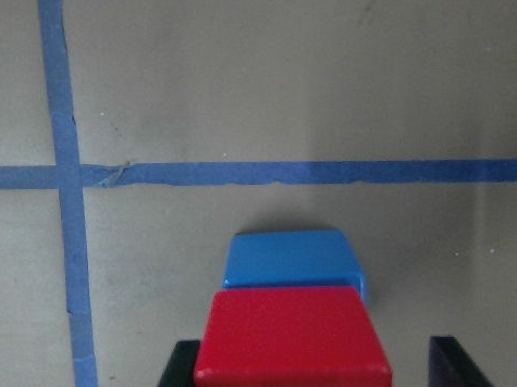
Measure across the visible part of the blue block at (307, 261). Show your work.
Physical size: about 5.2 cm
Opposite edges: (228, 254), (359, 267)
Size in pixels = sqrt((359 - 228)^2 + (267 - 254)^2) = 132 px
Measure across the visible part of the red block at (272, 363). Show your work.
Physical size: about 5.0 cm
Opposite edges: (196, 363), (388, 363)
Size in pixels = 388 - 196 = 192 px
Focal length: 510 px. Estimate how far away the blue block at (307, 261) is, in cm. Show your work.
Depth = focal length * physical size / size in pixels = 510 * 5.2 / 132 = 20.1 cm
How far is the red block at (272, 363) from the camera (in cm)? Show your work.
Depth = focal length * physical size / size in pixels = 510 * 5.0 / 192 = 13.3 cm
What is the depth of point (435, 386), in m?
0.15
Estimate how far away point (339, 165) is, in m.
0.21
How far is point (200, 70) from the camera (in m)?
0.20
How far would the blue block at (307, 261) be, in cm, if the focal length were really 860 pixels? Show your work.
Depth = focal length * physical size / size in pixels = 860 * 5.2 / 132 = 33.9 cm
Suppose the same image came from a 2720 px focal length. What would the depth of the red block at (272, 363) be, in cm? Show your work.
Depth = focal length * physical size / size in pixels = 2720 * 5.0 / 192 = 70.8 cm
